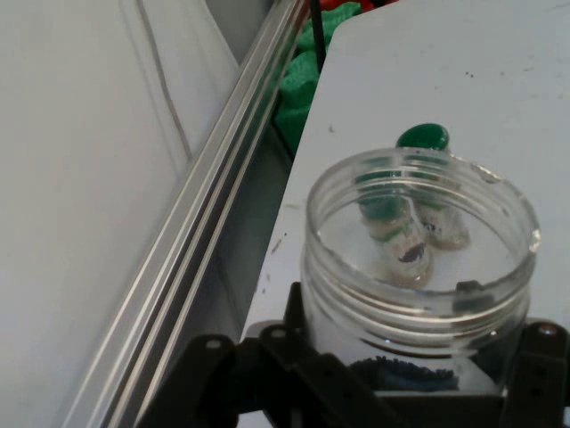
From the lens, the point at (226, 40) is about 0.974 meters away.
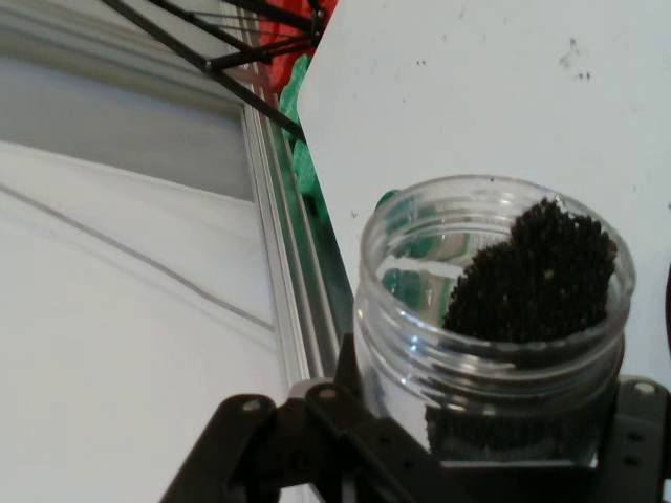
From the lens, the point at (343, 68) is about 0.765 meters away.
